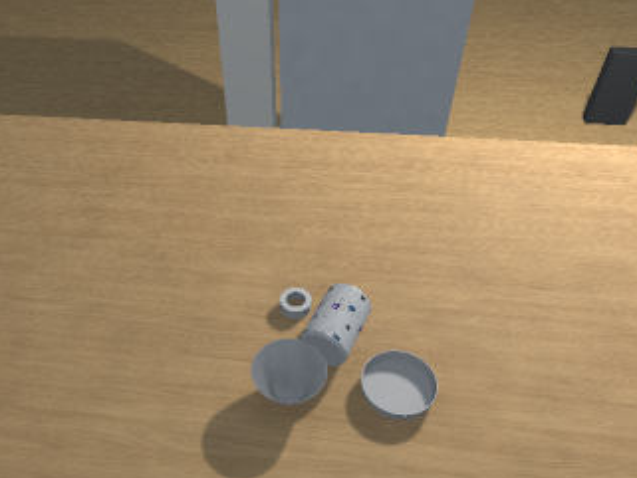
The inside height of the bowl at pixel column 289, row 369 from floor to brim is 5 centimeters.
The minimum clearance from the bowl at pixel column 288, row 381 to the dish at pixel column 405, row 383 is 6 centimeters.
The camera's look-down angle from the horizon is 43°.
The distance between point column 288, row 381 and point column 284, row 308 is 13 centimeters.
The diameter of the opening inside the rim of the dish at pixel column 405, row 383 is 10 centimeters.
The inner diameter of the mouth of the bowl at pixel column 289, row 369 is 10 centimeters.
